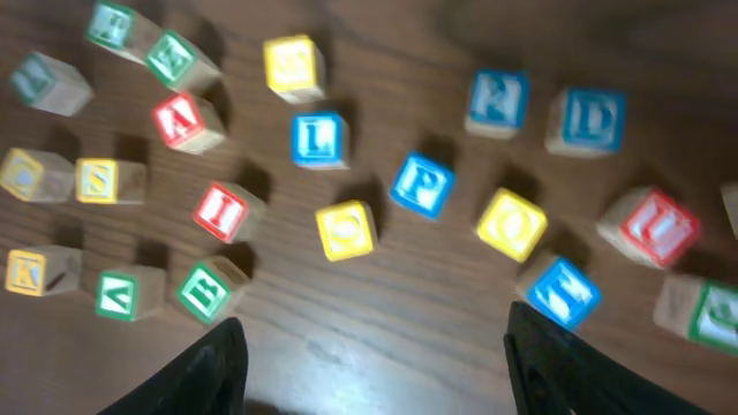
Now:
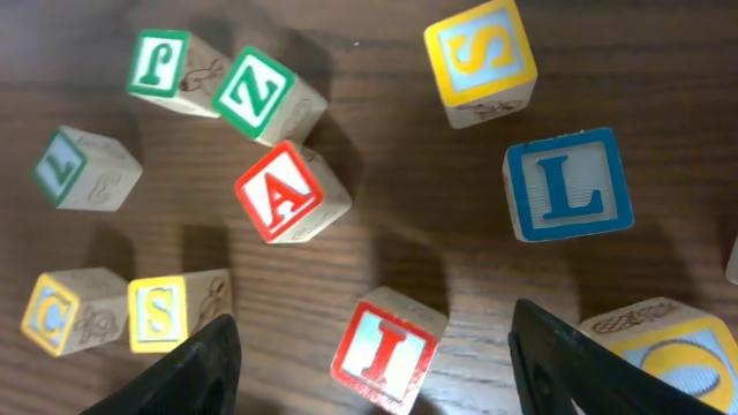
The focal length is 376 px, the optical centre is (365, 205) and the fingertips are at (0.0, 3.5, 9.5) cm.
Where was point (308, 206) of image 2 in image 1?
[196, 132]
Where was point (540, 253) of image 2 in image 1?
[317, 177]
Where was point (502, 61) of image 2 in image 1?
[299, 72]
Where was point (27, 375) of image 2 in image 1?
out of view
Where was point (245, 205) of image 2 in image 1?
[157, 124]
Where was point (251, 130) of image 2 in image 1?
[169, 83]
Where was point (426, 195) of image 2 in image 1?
[267, 137]
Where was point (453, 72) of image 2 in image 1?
[276, 73]
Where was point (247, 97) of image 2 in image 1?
[168, 62]
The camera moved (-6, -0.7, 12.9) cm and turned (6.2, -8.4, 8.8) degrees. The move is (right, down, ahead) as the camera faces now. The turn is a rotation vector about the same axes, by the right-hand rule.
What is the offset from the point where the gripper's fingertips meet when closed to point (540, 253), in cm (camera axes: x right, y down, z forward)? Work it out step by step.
Same point in image 1: (317, 177)
Lens distortion: small
Without the rotation = (317, 177) rotated by (-6.2, 8.4, -8.8) degrees = (372, 221)
Disparity in x = 372 - 540 = -168 px
Pixels from centre = 372 - 365 = 7 px
Depth = (focal length * move right - pixels from centre * move ahead) / disparity = (376 * (-6) - 7 * 12.9) / (-168) = (-2256 - 90.3) / (-168) = -2346.3 / (-168) = 14.0 cm
Right of the camera = (x - centre x) * depth / focal length = (540 - 365) * 14.0 / 376 = 6.5 cm
Down from the camera = (y - centre y) * depth / focal length = (253 - 205) * 14.0 / 376 = 1.8 cm
Offset = (right, down, depth) - fingertips = (6.5, 1.8, 14.0) - (0.0, 3.5, 9.5) = (6.5, -1.7, 4.5) cm
Would closing now pinch that exact spot? no
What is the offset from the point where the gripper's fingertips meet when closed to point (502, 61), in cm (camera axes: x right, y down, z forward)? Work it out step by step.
Same point in image 1: (299, 72)
Lens distortion: small
Without the rotation = (299, 72) rotated by (-6.2, 8.4, -8.8) degrees = (340, 125)
Disparity in x = 340 - 502 = -162 px
Pixels from centre = 340 - 365 = -25 px
Depth = (focal length * move right - pixels from centre * move ahead) / disparity = (376 * (-6) - (-25) * 12.9) / (-162) = (-2256 - (-322.5)) / (-162) = -1933.5 / (-162) = 11.9 cm
Right of the camera = (x - centre x) * depth / focal length = (502 - 365) * 11.9 / 376 = 4.3 cm
Down from the camera = (y - centre y) * depth / focal length = (61 - 205) * 11.9 / 376 = -4.6 cm
Offset = (right, down, depth) - fingertips = (4.3, -4.6, 11.9) - (0.0, 3.5, 9.5) = (4.3, -8.1, 2.4) cm
Would closing now pinch that exact spot? no
